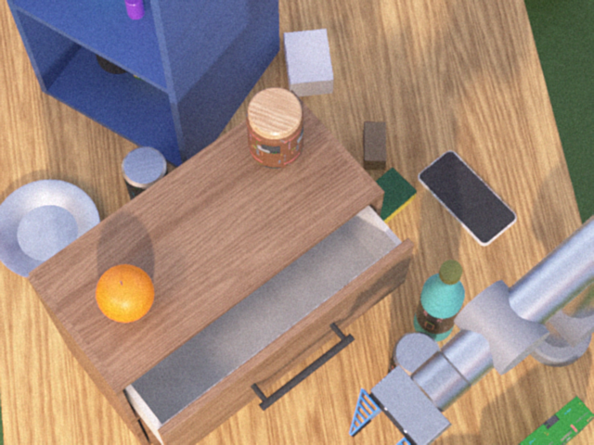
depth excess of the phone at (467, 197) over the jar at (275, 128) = 0.42 meters
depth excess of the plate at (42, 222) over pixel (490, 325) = 0.52 meters
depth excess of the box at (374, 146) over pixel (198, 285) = 0.39 meters
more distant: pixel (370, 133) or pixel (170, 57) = pixel (370, 133)
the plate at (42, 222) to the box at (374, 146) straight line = 0.53 meters
